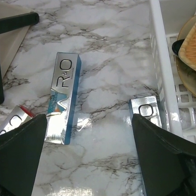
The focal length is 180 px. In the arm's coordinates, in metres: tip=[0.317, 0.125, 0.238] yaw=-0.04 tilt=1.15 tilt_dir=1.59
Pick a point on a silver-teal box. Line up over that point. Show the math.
Silver-teal box: at (63, 99)
Where the gripper would land: (107, 134)
Offset right in the picture ~ -0.084 m
Offset up in the picture ~ 0.067 m
Picture right, in the arm's axes = (cos(yaw), sin(yaw)) = (cos(-0.04), sin(-0.04)) = (0.999, -0.040)
Picture up, in the arm's axes = (-sin(yaw), cos(yaw)) = (0.040, 0.999)
Move = offset right * picture right + offset up * picture up = -0.084 * (0.999, -0.040) + 0.067 * (0.040, 0.999) = (-0.081, 0.070) m
Target = tip + move = (0.317, 0.125) + (-0.081, 0.070) = (0.236, 0.195) m
Length of the move = sqrt((-0.081)**2 + 0.070**2) = 0.107 m
Lined up to begin with (within 0.02 m)? 0.107 >= 0.02, so no
